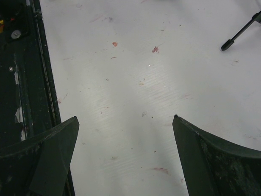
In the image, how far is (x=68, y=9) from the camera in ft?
1.44

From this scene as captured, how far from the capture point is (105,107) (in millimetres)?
329

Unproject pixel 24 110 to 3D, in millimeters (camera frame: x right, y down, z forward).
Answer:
(-234, 27, 364)

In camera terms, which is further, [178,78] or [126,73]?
[126,73]

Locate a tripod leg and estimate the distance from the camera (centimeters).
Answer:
[237,35], 29.2 centimeters

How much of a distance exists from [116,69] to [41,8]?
1.012 feet

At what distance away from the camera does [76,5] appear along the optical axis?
0.44 m

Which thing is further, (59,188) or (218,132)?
(218,132)

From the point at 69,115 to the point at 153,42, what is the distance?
231 mm

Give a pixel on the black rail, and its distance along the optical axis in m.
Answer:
(20, 81), 0.392 m

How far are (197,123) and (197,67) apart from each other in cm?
10.9

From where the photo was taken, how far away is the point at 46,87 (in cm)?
37.7

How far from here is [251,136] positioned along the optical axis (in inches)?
10.31

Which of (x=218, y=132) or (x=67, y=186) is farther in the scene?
(x=67, y=186)

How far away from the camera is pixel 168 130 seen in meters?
0.29

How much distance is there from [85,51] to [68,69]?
55 mm

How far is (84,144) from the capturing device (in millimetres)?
313

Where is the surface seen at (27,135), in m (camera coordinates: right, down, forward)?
(-0.214, 0.078, 0.342)

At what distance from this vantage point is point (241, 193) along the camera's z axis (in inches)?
2.40
